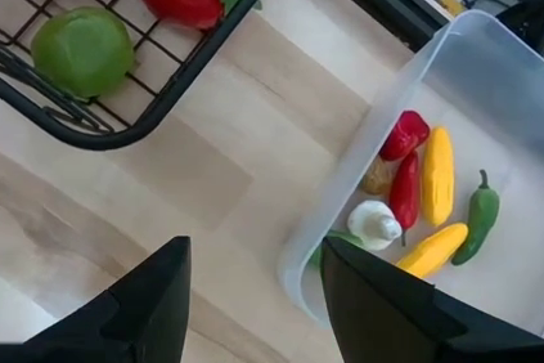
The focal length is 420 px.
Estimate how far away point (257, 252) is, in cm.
25.4
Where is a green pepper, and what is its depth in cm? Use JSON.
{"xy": [484, 204], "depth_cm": 26.8}
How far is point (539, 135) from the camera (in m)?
0.273
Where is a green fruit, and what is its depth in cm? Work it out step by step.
Location: (81, 44)
Opposite edges: (36, 69), (128, 38)
Apparent span = sqrt((128 - 36)^2 + (69 - 38)^2) = 97 px
Physical span: about 5.0 cm
Distance = focal length * physical span / apparent span = 420 * 5.0 / 97 = 21.6 cm
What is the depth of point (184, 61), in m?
0.255
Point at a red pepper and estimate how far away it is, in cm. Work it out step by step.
Location: (410, 131)
Opposite edges: (392, 160), (420, 117)
Apparent span = sqrt((420 - 392)^2 + (160 - 117)^2) = 51 px
Physical span: about 3.2 cm
Distance = focal length * physical span / apparent span = 420 * 3.2 / 51 = 26.4 cm
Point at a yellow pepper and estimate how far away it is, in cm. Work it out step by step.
Location: (439, 160)
Opposite edges: (437, 126), (437, 225)
Apparent span = 225 - 126 = 99 px
Physical span: about 6.4 cm
Distance = focal length * physical span / apparent span = 420 * 6.4 / 99 = 27.2 cm
